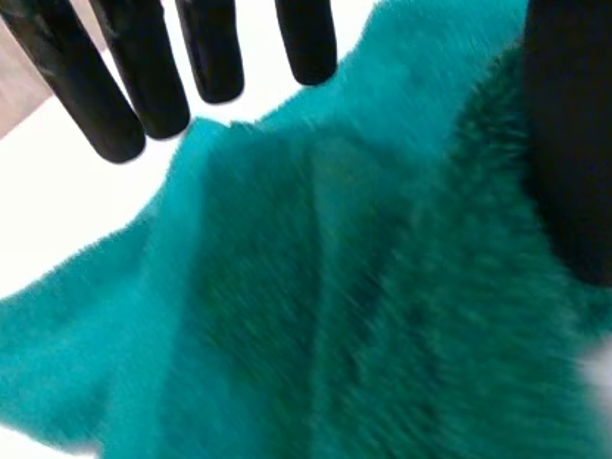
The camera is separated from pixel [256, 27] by 438 millimetres.
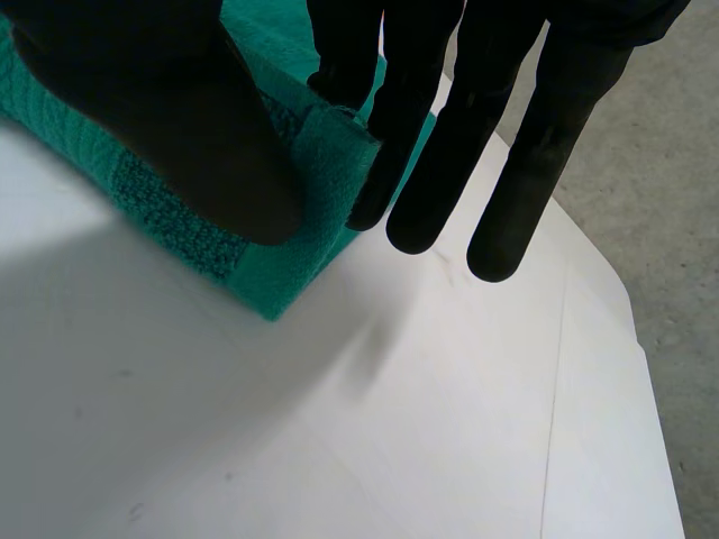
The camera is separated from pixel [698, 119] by 505 millimetres.
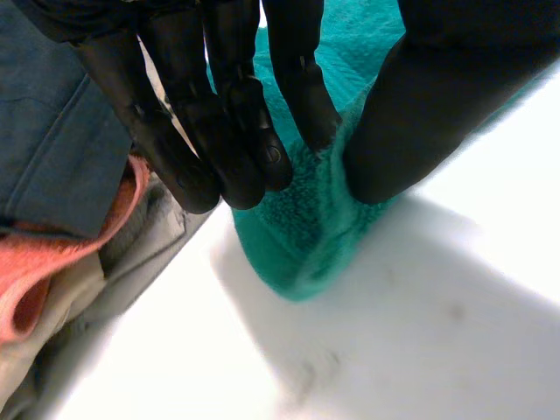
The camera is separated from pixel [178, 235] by 203 millimetres.
